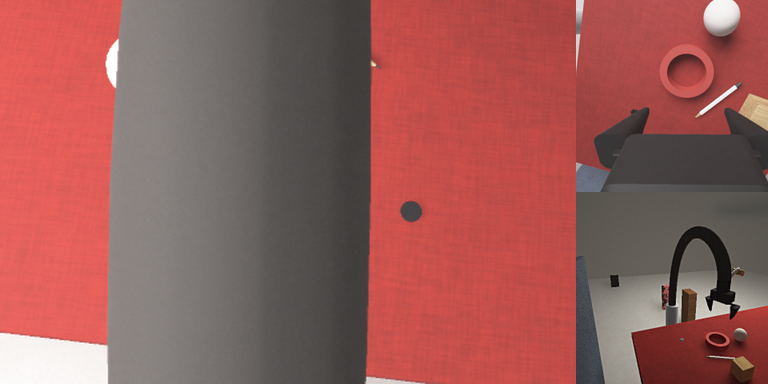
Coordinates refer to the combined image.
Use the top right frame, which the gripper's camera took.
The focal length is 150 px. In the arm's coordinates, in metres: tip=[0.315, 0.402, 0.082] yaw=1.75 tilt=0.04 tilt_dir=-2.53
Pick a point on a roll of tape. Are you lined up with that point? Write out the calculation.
Roll of tape: at (684, 89)
Going straight down, the gripper lands at: (688, 73)
Error right in the image ≈ -0.008 m
Error up in the image ≈ -0.031 m
Image right, in the arm's axes = (cos(yaw), sin(yaw)) = (cos(1.75), sin(1.75)) = (-0.178, 0.984)
Image up, in the arm's axes = (-sin(yaw), cos(yaw)) = (-0.984, -0.178)
Move = error right · image right + error up · image up = -0.008 · (-0.178, 0.984) + (-0.031) · (-0.984, -0.178) = (0.032, -0.002) m
Goal = tip + move = (0.315, 0.402) + (0.032, -0.002) = (0.347, 0.400) m
Distance to move = √(0.032² + (-0.002)²) = 0.032 m
Lined up (within 0.02 m)? 0.032 ≥ 0.02, so no
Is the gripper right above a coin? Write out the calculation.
Coin: at (633, 111)
Going straight down, the gripper lands at: (688, 73)
Error right in the image ≈ -0.125 m
Error up in the image ≈ -0.091 m
Image right, in the arm's axes = (cos(yaw), sin(yaw)) = (cos(1.75), sin(1.75)) = (-0.178, 0.984)
Image up, in the arm's axes = (-sin(yaw), cos(yaw)) = (-0.984, -0.178)
Move = error right · image right + error up · image up = -0.125 · (-0.178, 0.984) + (-0.091) · (-0.984, -0.178) = (0.112, -0.107) m
Goal = tip + move = (0.315, 0.402) + (0.112, -0.107) = (0.427, 0.295) m
Distance to move = √(0.112² + (-0.107)²) = 0.155 m
Lined up (within 0.02 m)? 0.155 ≥ 0.02, so no
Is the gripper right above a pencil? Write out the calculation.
Pencil: at (719, 98)
Going straight down, the gripper lands at: (688, 73)
Error right in the image ≈ 0.068 m
Error up in the image ≈ -0.055 m
Image right, in the arm's axes = (cos(yaw), sin(yaw)) = (cos(1.75), sin(1.75)) = (-0.178, 0.984)
Image up, in the arm's axes = (-sin(yaw), cos(yaw)) = (-0.984, -0.178)
Move = error right · image right + error up · image up = 0.068 · (-0.178, 0.984) + (-0.055) · (-0.984, -0.178) = (0.042, 0.077) m
Goal = tip + move = (0.315, 0.402) + (0.042, 0.077) = (0.357, 0.479) m
Distance to move = √(0.042² + 0.077²) = 0.088 m
Lined up (within 0.02 m)? 0.088 ≥ 0.02, so no
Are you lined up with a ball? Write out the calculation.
Ball: at (721, 16)
Going straight down, the gripper lands at: (688, 73)
Error right in the image ≈ 0.050 m
Error up in the image ≈ 0.105 m
Image right, in the arm's axes = (cos(yaw), sin(yaw)) = (cos(1.75), sin(1.75)) = (-0.178, 0.984)
Image up, in the arm's axes = (-sin(yaw), cos(yaw)) = (-0.984, -0.178)
Move = error right · image right + error up · image up = 0.050 · (-0.178, 0.984) + 0.105 · (-0.984, -0.178) = (-0.112, 0.031) m
Goal = tip + move = (0.315, 0.402) + (-0.112, 0.031) = (0.203, 0.433) m
Distance to move = √((-0.112)² + 0.031²) = 0.116 m
Lined up (within 0.02 m)? 0.116 ≥ 0.02, so no
